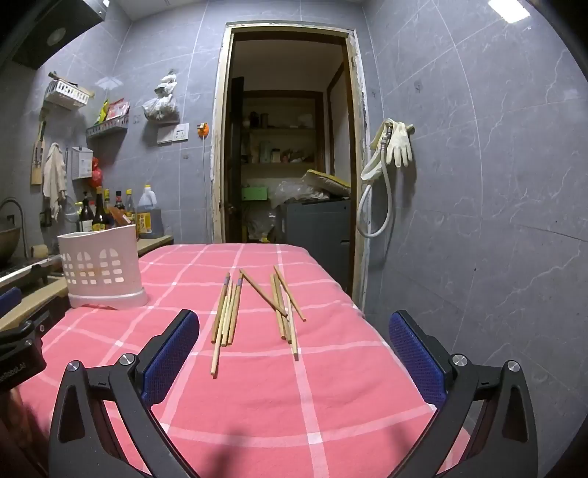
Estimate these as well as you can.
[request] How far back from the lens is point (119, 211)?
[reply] 79.9 centimetres
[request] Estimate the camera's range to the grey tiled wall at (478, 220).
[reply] 48.3 centimetres
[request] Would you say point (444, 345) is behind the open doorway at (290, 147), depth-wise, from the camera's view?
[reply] No
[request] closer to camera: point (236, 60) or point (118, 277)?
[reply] Point (118, 277)
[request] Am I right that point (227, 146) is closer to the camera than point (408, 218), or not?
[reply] No
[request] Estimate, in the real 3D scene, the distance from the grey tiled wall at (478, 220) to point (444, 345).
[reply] 43.6 centimetres
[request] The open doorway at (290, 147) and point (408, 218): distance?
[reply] 168.6 centimetres
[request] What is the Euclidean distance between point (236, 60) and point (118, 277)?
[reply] 217.8 centimetres
